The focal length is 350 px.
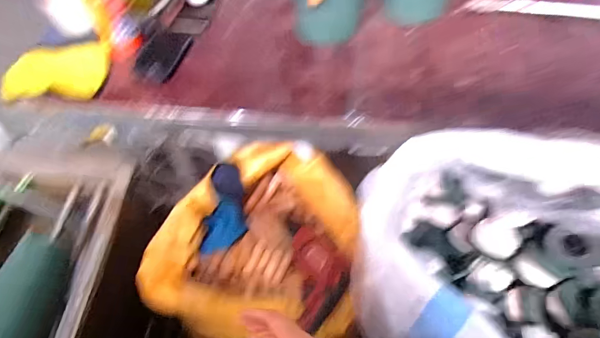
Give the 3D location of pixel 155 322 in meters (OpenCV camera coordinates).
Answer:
(-0.413, 0.437, 0.954)

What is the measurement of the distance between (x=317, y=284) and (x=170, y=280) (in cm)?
28.6

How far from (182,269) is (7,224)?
0.460 meters

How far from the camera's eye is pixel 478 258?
2.107 ft

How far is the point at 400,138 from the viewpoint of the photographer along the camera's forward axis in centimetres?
66.6

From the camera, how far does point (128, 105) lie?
65.9 centimetres

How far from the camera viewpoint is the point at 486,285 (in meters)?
0.620

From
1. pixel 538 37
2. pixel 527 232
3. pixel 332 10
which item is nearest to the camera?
pixel 527 232

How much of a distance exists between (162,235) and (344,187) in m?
0.389

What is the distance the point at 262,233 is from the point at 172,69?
395mm

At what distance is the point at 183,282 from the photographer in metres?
0.669

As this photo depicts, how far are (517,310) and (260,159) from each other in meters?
0.552

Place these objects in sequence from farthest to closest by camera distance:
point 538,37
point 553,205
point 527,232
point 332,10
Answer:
point 538,37 > point 332,10 > point 527,232 > point 553,205

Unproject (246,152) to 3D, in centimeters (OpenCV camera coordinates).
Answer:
(-13.2, -3.8, 84.5)

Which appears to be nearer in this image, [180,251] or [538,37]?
[180,251]

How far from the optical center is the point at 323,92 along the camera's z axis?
2.196ft

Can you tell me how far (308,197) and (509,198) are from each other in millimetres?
363

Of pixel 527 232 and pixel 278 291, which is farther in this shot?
pixel 278 291

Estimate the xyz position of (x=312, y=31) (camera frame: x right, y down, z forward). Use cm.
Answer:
(2.1, -26.6, 70.0)

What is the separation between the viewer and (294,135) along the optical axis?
65.9 cm

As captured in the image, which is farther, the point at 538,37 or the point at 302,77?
the point at 538,37

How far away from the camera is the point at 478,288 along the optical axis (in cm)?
62.3

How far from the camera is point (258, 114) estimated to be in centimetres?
63.3
